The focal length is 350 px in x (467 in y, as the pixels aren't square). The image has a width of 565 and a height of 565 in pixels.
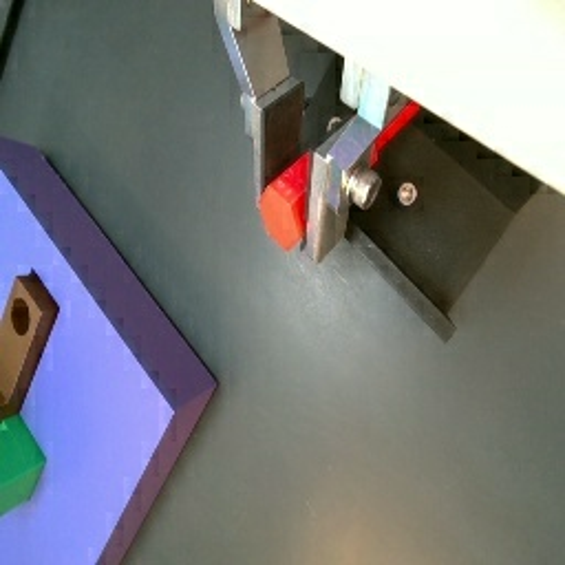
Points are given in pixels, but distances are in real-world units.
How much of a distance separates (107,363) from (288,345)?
0.115m

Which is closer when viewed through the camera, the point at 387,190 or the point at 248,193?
the point at 387,190

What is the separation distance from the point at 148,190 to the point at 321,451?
0.190 m

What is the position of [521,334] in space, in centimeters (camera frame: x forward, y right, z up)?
(18.2, 13.1, -2.0)

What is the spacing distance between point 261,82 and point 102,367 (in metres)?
0.167

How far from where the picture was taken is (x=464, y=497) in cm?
19.5

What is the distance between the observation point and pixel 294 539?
0.233 metres

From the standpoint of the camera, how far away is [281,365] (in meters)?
0.232

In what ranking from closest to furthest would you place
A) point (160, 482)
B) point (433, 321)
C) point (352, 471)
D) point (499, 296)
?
point (433, 321) < point (499, 296) < point (352, 471) < point (160, 482)

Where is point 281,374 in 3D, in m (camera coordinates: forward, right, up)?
(0.232, 0.004, -0.045)

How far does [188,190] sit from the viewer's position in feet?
0.827

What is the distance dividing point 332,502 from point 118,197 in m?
0.233

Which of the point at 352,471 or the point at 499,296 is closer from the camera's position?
the point at 499,296

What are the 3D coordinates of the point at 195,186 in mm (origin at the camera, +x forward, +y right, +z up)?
(250, -58, 53)

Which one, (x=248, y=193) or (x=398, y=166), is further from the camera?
(x=248, y=193)

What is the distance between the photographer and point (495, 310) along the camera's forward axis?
0.186 meters

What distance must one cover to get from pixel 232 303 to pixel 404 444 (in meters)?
0.129

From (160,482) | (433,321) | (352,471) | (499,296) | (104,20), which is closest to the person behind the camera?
(433,321)

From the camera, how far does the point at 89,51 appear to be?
0.281 m

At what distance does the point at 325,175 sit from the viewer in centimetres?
11.8

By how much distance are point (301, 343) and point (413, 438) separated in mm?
80

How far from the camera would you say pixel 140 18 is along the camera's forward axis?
0.261m

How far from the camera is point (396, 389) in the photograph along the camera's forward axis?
20.6cm
